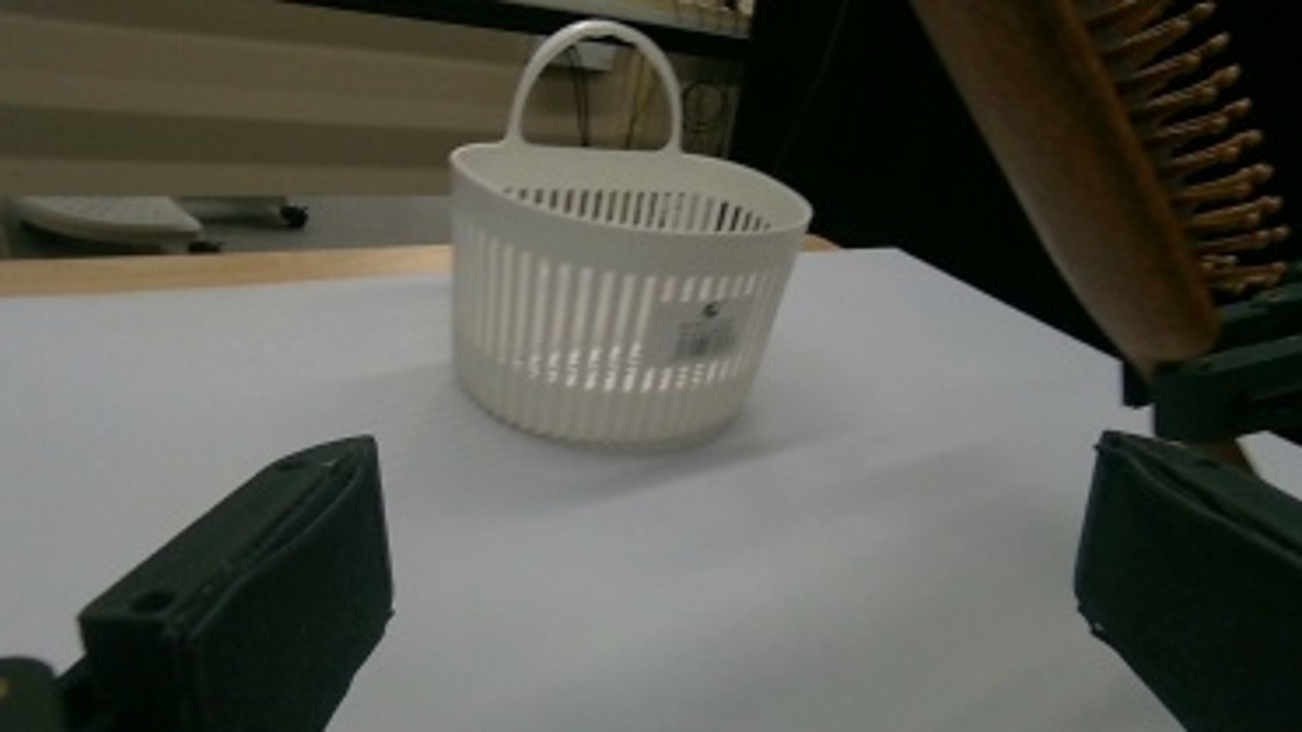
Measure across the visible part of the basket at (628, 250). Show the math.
Actual size ≈ 14.3 cm
Opposite edges: (454, 184), (780, 301)
Size in pixels = √((780 − 454)² + (301 − 184)²) = 346 px
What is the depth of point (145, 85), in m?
1.164
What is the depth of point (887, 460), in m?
0.367
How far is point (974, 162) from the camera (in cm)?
143.1
